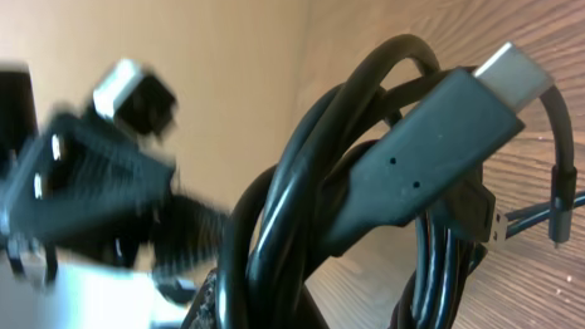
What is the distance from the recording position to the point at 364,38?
0.586 m

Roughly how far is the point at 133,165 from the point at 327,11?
0.677 meters

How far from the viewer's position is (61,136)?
19.7 cm

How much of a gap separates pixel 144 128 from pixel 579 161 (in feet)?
0.895

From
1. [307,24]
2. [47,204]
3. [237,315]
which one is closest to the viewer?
[237,315]

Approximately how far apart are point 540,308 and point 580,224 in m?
0.058

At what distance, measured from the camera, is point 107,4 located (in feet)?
2.700

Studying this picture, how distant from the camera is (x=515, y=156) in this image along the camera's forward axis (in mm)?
292

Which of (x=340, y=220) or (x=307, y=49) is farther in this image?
(x=307, y=49)

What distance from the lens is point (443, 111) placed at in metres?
0.081

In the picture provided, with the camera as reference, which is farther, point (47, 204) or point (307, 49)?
point (307, 49)

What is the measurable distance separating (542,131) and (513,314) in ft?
0.394

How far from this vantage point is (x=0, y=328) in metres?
3.061

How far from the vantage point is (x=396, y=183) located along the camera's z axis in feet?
0.273

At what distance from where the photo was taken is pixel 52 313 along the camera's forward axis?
3.184 meters

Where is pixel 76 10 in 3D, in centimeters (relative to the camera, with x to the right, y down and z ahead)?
(-45.0, -32.1, 80.8)

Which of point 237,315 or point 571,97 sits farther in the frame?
point 571,97

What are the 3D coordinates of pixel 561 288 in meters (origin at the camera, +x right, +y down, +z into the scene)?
(0.155, 0.071, 0.246)

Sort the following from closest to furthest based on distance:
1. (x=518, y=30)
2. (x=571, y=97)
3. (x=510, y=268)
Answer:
(x=571, y=97), (x=510, y=268), (x=518, y=30)

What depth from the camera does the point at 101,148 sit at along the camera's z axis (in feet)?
0.651

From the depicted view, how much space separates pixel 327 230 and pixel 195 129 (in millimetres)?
834

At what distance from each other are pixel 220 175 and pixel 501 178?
0.682 metres

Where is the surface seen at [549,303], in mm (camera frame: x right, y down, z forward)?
(151, 82, 253)
